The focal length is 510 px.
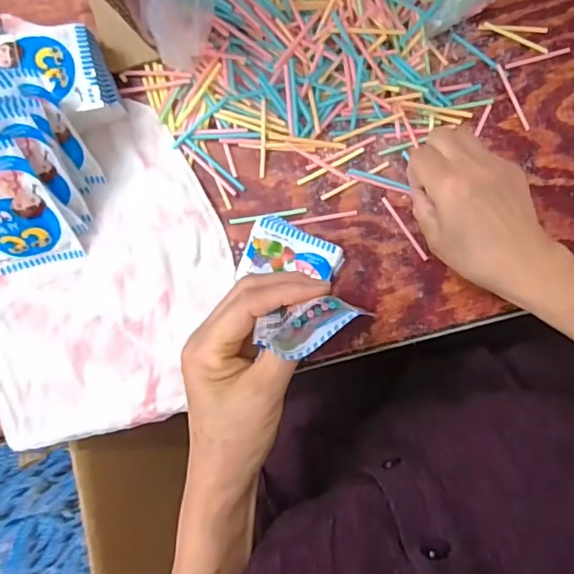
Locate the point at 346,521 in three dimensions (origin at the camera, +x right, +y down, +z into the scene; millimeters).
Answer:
(35, 125, 302)

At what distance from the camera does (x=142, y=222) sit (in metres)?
0.428

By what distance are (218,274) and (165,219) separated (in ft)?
0.200

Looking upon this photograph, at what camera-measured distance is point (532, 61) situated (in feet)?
1.284

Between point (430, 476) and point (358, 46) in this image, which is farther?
point (358, 46)

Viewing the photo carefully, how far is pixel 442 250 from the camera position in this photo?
34.6 cm

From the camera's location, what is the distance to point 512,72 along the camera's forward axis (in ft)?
1.296

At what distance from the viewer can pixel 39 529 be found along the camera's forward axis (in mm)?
574

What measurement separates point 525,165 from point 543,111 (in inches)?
1.98

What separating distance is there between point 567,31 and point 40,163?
0.438 metres

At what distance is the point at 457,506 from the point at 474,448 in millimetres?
42

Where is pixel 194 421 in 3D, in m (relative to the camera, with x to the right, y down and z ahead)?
(-0.050, 0.074, 0.323)

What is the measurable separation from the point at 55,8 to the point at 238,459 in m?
0.393

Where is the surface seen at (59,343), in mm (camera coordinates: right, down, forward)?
(-169, 37, 437)

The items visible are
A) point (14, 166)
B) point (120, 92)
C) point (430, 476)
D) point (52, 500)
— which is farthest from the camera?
point (52, 500)

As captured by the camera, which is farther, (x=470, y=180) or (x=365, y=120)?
(x=365, y=120)

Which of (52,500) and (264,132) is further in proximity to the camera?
(52,500)

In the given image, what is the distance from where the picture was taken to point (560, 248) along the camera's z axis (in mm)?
323

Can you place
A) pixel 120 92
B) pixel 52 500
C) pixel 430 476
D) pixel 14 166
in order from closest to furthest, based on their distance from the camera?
pixel 430 476 < pixel 14 166 < pixel 120 92 < pixel 52 500

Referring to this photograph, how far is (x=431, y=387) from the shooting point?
0.454m

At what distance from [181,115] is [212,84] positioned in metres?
0.036

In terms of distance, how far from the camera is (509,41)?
0.395m

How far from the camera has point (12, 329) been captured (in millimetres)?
440
